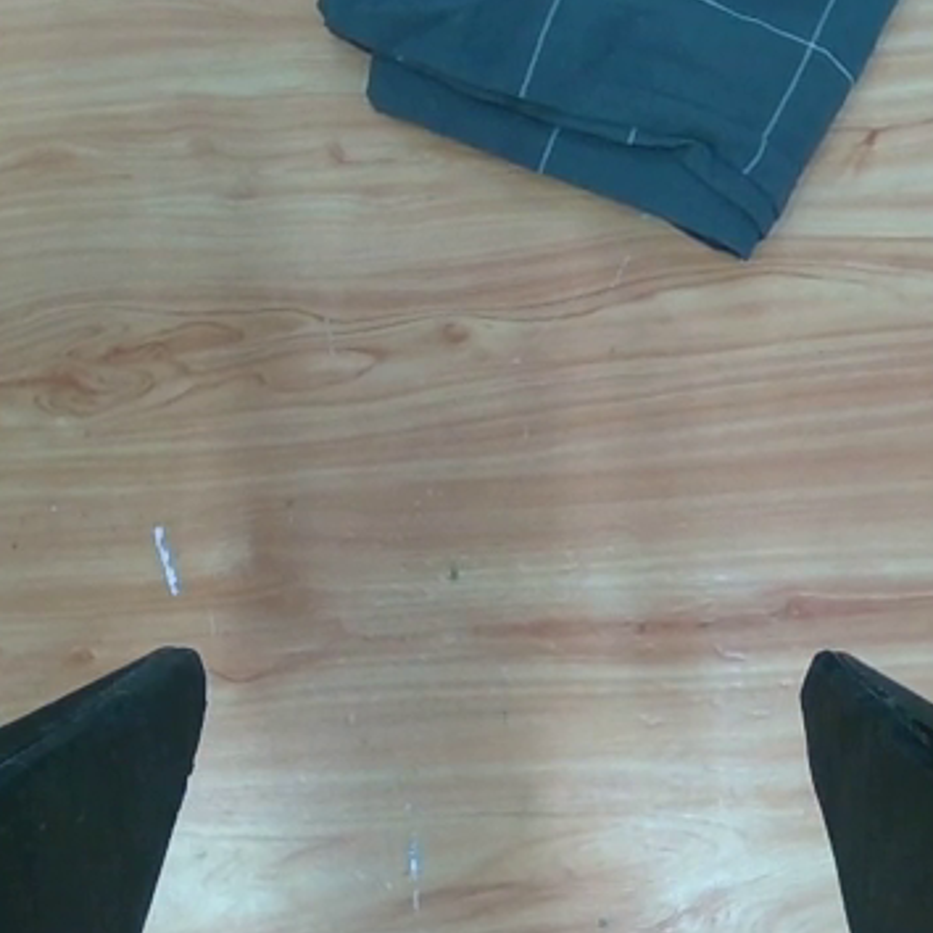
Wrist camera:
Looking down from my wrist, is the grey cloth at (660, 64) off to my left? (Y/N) N
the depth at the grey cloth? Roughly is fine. 35cm
